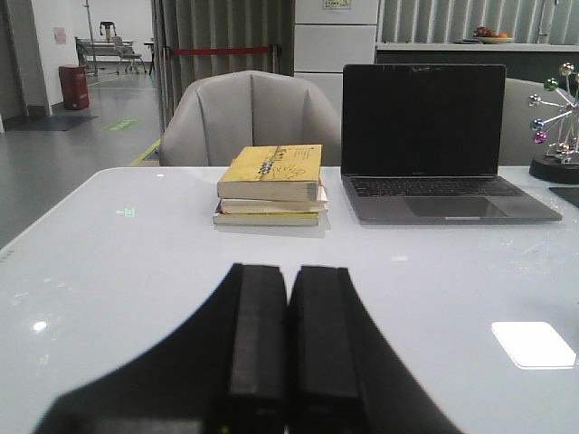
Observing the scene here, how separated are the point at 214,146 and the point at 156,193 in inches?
15.61

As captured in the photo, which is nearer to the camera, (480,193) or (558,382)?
(558,382)

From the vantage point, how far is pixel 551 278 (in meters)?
0.513

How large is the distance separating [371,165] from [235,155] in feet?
1.491

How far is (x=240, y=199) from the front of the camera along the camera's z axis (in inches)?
25.16

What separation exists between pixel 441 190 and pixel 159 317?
524 millimetres

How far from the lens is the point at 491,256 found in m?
0.564

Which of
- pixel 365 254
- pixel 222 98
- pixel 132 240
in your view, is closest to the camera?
pixel 365 254

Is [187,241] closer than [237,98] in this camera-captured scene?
Yes

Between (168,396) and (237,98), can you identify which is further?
(237,98)

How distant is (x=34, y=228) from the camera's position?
0.641m

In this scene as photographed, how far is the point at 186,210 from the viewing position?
702mm

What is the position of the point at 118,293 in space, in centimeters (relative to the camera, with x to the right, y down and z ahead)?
(-18.5, 10.4, 48.2)

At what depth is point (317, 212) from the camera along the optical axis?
64.7 centimetres

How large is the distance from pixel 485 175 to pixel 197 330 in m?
0.857

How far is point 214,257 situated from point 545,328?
0.368 metres

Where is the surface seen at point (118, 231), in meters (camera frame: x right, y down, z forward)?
(-0.242, 0.048, 0.630)

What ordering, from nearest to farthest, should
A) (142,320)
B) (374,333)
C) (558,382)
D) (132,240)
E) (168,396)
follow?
(168,396) → (374,333) → (558,382) → (142,320) → (132,240)

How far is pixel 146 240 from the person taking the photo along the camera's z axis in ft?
1.977

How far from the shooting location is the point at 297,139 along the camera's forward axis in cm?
118.5

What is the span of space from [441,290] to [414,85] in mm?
446

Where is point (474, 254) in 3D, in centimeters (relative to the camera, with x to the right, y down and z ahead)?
(23.5, 7.4, 56.9)

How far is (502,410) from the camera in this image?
0.335m
